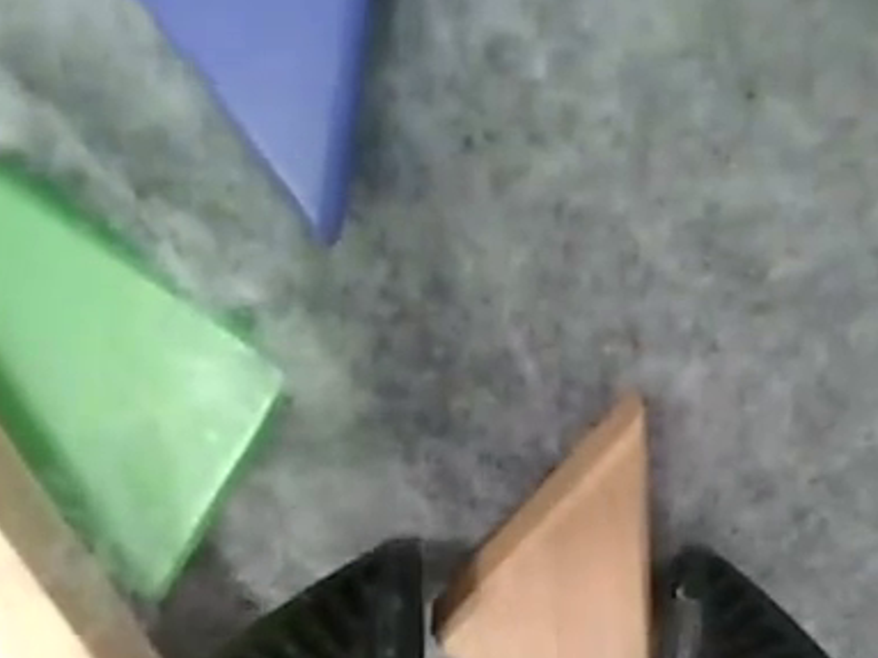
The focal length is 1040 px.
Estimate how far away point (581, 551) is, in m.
0.111
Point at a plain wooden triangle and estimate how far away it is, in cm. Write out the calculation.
Position in the image: (565, 599)
Edge pixels: (449, 592), (650, 585)
Span in pixels = √((650 − 449)² + (592 − 585)²) = 201 px
Physical span ≈ 2.3 cm
Depth = focal length × physical span / span in pixels = 1040 × 2.3 / 201 = 11.9 cm
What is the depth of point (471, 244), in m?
0.104
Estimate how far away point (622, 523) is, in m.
0.110
